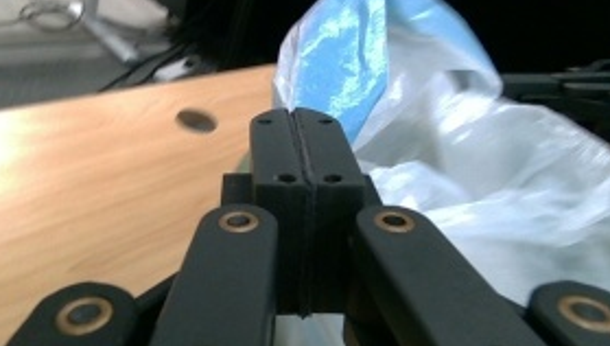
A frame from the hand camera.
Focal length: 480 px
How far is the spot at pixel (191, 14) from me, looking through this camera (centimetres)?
Roughly 188.1cm from the viewpoint.
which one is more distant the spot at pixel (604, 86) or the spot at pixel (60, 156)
The spot at pixel (60, 156) is farther.
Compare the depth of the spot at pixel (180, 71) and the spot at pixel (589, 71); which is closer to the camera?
I'd say the spot at pixel (589, 71).
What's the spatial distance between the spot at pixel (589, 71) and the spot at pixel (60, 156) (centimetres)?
Somewhere around 42.7cm.
